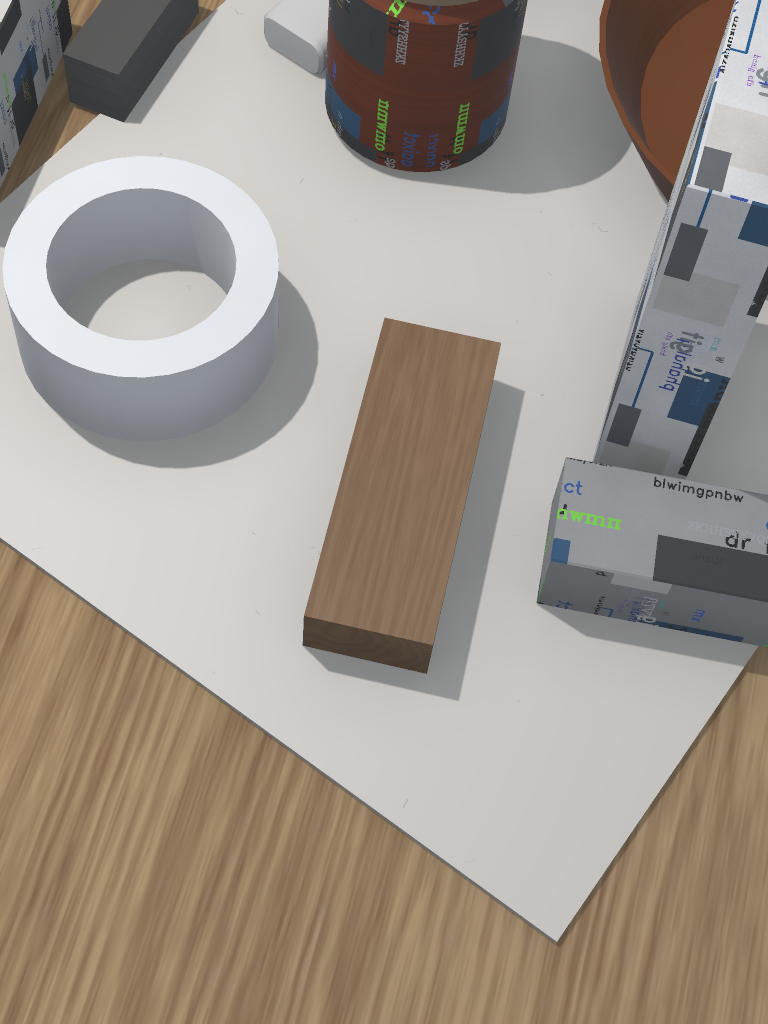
I want to know how far the block seen at 401,497 is from the camera.
647 mm
How far do you reckon the block seen at 401,497 is from point 397,767?
104 mm
How far away does point 494,563 sit from the point where this was shot?
666 mm
Does the camera see point 151,73 at a greater distance than point 686,486?
yes
What depth would a depth sensor at the camera report for point 397,767?
623 mm
